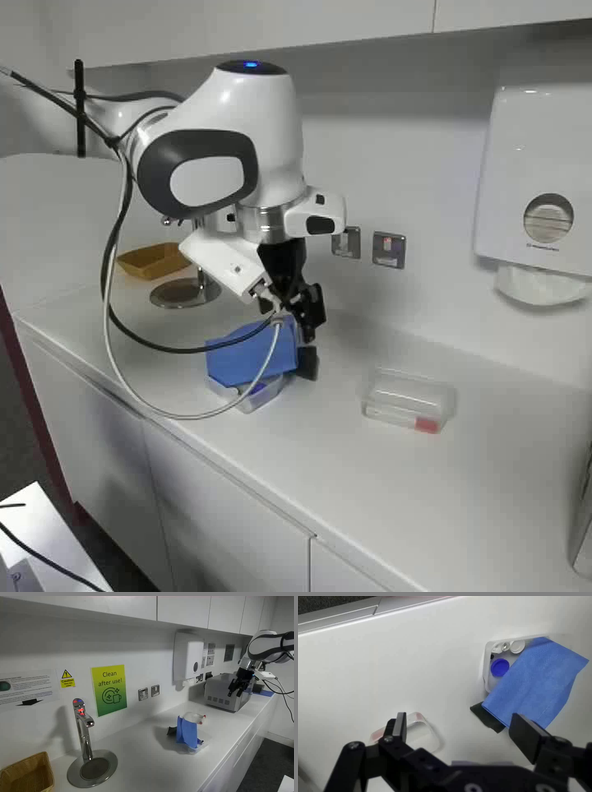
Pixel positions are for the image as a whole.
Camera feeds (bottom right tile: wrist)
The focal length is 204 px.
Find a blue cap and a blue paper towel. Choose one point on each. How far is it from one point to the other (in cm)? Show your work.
Blue cap: pixel (500, 667), depth ≈ 43.3 cm
Blue paper towel: pixel (539, 682), depth ≈ 40.6 cm
Difference in the image plane ≈ 7.6 cm
Depth difference = 43.3 − 40.6 = 2.7 cm
Straight-line distance = √(difference in the image plane² + depth difference²) = √(7.6² + 2.7²) = 8.1 cm
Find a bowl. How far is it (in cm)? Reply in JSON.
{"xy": [487, 659], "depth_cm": 42.0}
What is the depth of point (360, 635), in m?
0.37
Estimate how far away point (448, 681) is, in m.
0.45
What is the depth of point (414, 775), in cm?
9.2
